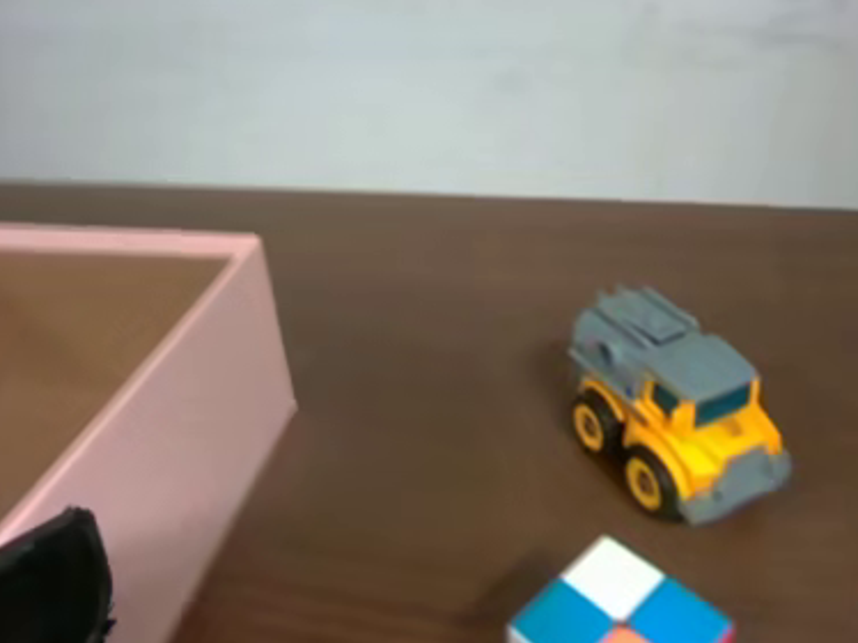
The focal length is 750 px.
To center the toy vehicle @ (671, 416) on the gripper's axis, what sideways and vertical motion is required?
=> 8.3 cm to the right; 11.0 cm down.
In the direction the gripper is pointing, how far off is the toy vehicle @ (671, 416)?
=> 18.6 cm.
